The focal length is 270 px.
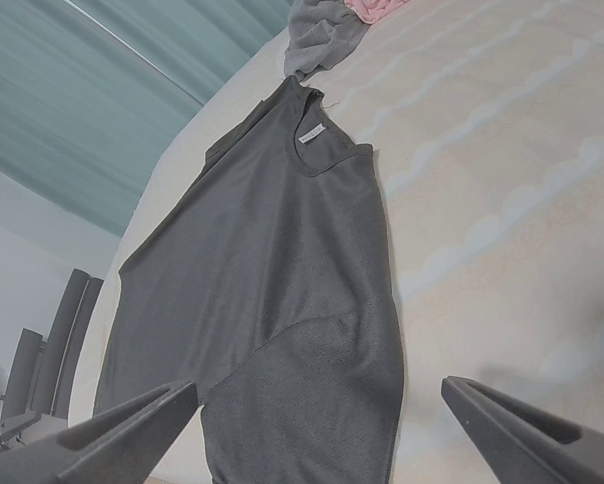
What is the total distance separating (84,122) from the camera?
5.016ft

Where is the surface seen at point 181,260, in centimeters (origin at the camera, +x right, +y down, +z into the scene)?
(-18.2, 2.7, 39.0)

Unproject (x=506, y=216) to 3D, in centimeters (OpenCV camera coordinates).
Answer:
(11.0, -1.4, 12.3)

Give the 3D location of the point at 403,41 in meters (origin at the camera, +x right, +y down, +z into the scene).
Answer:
(0.126, -0.256, 0.283)

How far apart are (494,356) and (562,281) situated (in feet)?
0.156

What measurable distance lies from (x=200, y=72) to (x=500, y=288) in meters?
1.805

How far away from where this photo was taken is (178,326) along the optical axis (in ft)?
0.996

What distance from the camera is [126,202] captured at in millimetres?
2165

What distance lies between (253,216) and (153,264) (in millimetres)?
322

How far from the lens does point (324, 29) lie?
1.195ft

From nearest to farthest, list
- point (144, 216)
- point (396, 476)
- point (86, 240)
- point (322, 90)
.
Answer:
1. point (396, 476)
2. point (322, 90)
3. point (144, 216)
4. point (86, 240)

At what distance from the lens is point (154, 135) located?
1716mm

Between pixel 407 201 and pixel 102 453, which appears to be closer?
pixel 102 453

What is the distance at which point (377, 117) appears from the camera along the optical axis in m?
0.240

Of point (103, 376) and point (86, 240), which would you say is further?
point (86, 240)

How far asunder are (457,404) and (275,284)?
16.2cm

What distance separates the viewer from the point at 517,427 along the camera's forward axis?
0.047m

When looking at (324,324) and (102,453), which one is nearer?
(102,453)

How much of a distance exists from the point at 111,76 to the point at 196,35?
0.631 metres

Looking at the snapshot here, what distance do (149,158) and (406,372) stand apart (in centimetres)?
223.4

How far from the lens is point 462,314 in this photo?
0.119 m

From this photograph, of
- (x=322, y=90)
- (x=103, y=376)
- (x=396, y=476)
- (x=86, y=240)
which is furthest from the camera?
(x=86, y=240)

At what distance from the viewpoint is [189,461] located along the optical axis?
0.194m
